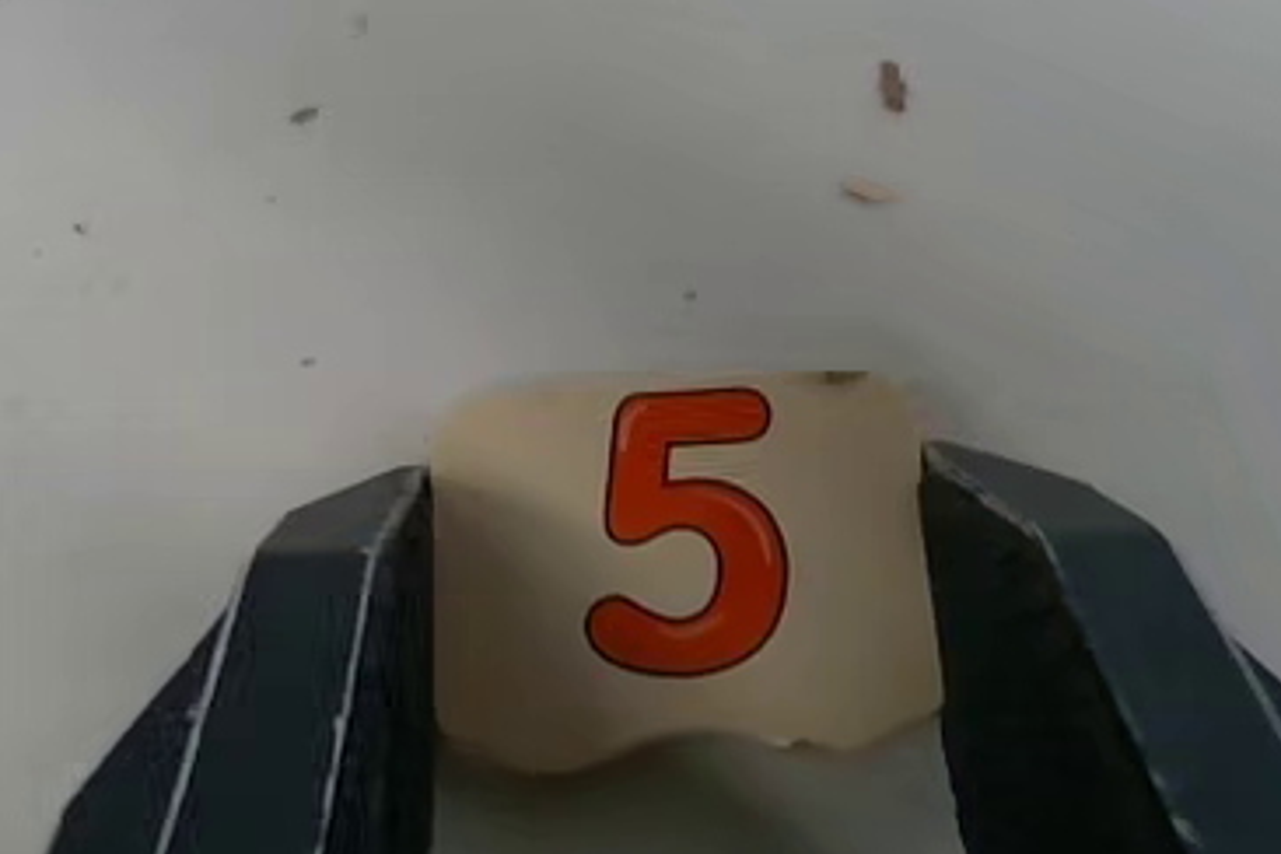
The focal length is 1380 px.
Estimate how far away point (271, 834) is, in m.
0.06
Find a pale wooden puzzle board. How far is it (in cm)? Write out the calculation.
Pixel: (827, 663)
Edges: (666, 379), (692, 732)
Size in pixels = √((692 - 666)² + (732 - 379)²) = 354 px
Physical size ≈ 2.6 cm
Depth = focal length · physical size / size in pixels = 1380 · 2.6 / 354 = 10.1 cm
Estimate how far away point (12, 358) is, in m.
0.11
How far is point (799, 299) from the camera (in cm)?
11.4
